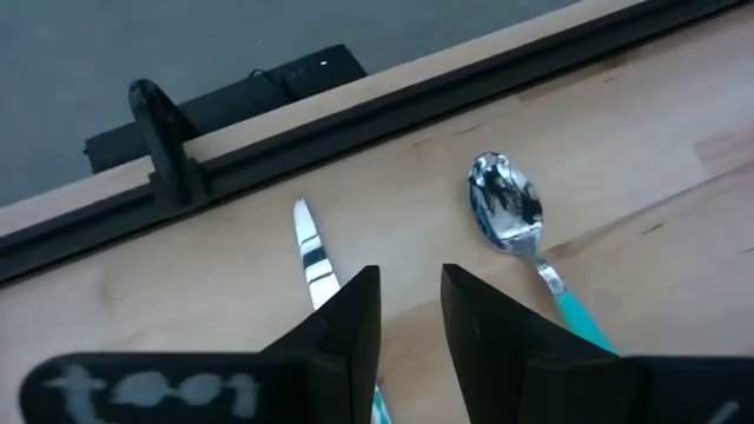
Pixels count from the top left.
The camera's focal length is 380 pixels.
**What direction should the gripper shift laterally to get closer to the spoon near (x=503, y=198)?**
right

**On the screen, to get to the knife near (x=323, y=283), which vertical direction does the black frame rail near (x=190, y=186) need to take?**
down

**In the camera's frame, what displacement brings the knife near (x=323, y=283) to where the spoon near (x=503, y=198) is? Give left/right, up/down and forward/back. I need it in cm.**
10 right, 5 up, 0 back

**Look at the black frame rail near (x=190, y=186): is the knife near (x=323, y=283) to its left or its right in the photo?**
right

